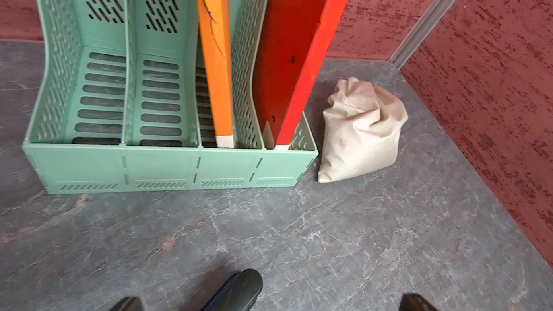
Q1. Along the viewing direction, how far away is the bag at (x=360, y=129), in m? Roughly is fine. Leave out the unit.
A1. 0.43

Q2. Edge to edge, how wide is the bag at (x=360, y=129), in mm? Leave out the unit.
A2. 118

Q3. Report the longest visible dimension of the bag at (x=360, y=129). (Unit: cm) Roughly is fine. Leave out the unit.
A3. 17

